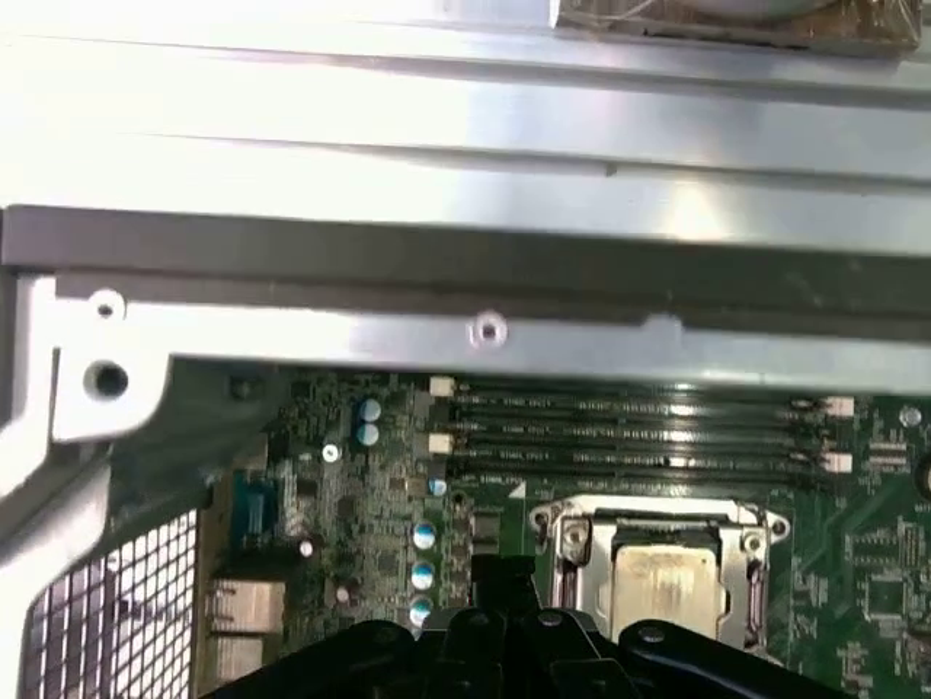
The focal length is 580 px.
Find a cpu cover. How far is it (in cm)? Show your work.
Pixel: (655, 516)
Edge pixels: (536, 554), (767, 579)
Apparent size = sqrt((767 - 536)^2 + (579 - 554)^2) = 232 px
True size ≈ 8.9 cm
Depth = focal length * true size / apparent size = 580 * 8.9 / 232 = 22.2 cm
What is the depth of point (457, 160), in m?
0.25
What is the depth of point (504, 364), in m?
0.08
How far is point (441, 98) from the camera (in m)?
0.25
